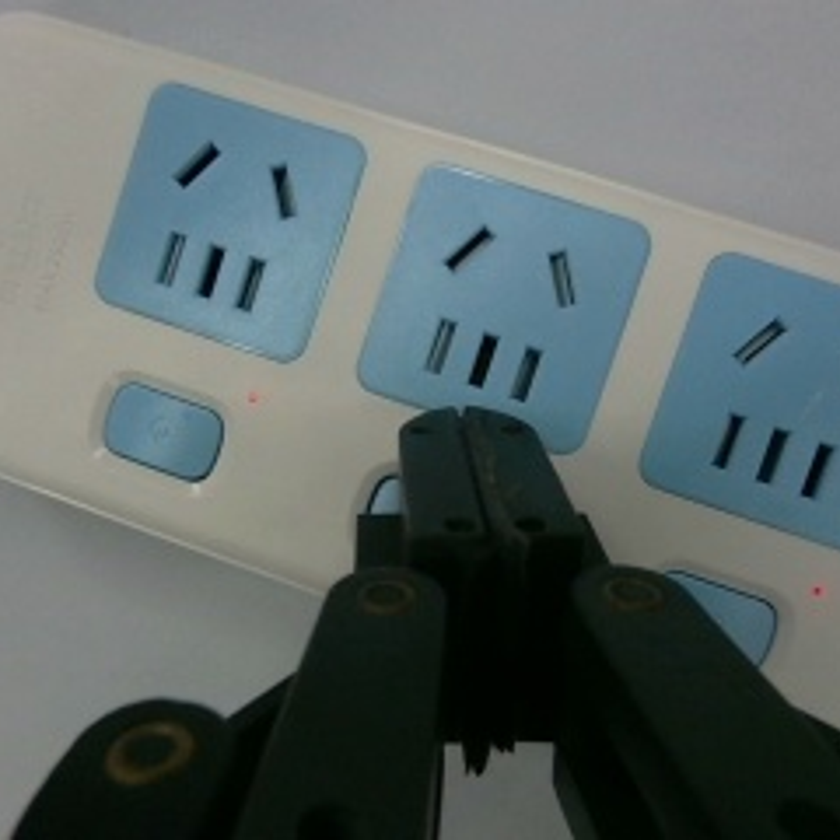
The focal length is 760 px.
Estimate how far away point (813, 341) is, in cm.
10.3
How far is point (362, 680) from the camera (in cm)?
6.0
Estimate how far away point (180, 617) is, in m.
0.144
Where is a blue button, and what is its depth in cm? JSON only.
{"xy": [166, 432], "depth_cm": 11.3}
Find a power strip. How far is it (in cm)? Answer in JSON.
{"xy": [232, 271], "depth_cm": 11.1}
